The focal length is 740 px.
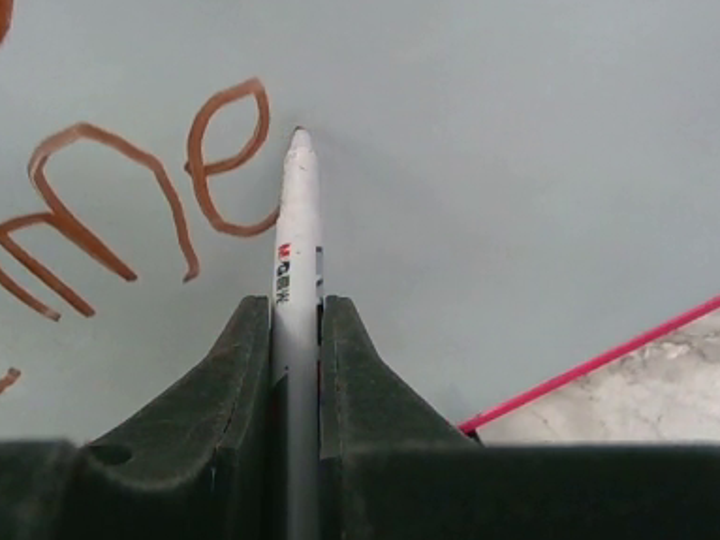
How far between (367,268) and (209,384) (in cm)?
12.8

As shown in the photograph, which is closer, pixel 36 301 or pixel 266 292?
pixel 36 301

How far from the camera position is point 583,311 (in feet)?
0.878

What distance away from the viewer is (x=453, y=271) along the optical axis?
23.5 cm

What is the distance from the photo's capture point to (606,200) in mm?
235

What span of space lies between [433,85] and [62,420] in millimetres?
149

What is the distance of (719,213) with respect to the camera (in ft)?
0.833

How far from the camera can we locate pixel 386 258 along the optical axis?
0.222 metres

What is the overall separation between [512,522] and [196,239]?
0.561 ft

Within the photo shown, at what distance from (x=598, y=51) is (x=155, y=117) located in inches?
4.64

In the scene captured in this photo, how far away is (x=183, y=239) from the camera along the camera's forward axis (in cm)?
19.5

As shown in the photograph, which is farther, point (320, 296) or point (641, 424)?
point (641, 424)

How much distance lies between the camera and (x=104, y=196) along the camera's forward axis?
179mm

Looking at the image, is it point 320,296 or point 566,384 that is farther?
point 566,384

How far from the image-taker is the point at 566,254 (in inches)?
9.68

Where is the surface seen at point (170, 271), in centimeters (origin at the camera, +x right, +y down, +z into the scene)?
(-5.2, 0.0, 20.1)

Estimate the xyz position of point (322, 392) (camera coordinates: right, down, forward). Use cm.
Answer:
(-0.5, 1.6, 9.7)

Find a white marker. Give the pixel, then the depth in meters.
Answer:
[296, 206], 0.156 meters
